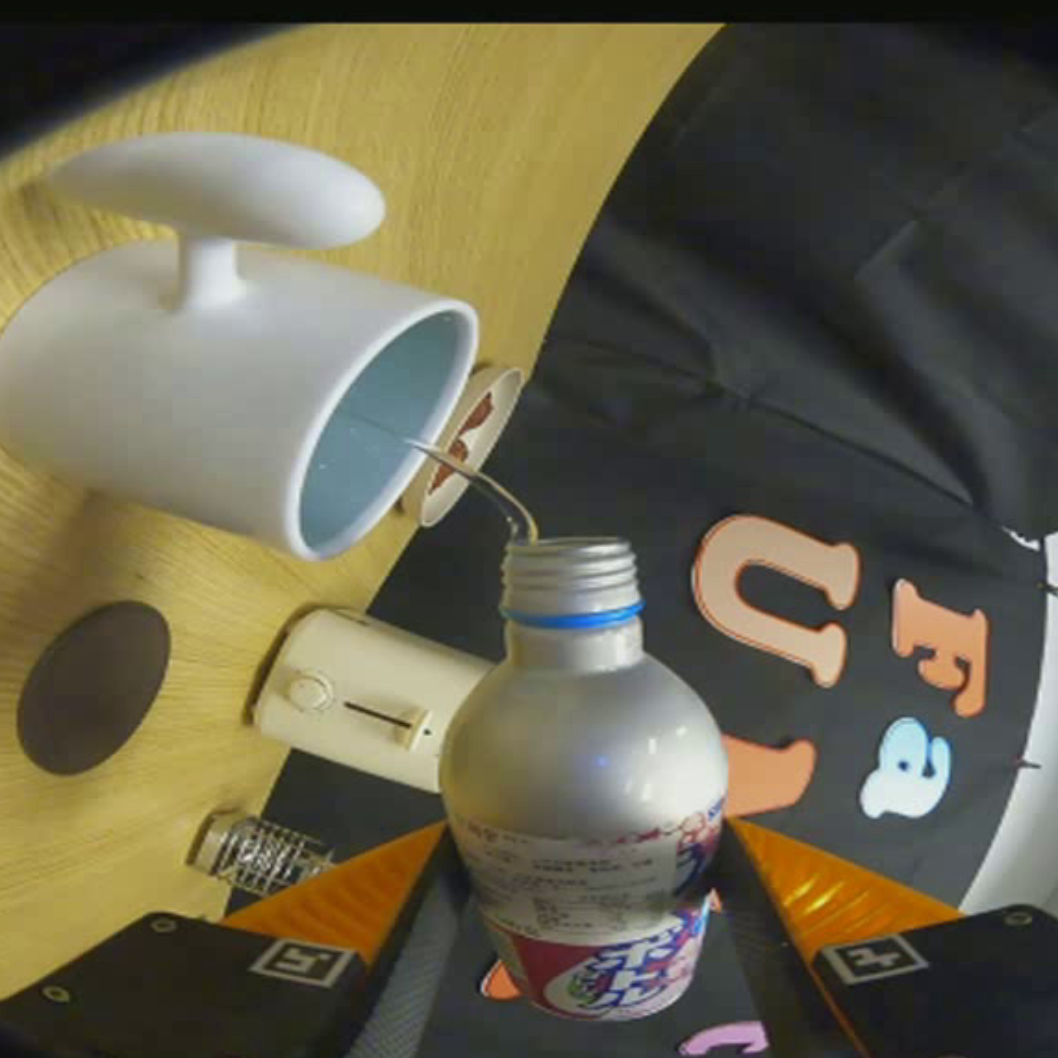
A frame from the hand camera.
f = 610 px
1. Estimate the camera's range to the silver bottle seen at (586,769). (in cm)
10.6
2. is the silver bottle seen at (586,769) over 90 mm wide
no
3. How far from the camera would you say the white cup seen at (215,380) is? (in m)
0.078
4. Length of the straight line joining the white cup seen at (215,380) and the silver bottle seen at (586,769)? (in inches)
3.9
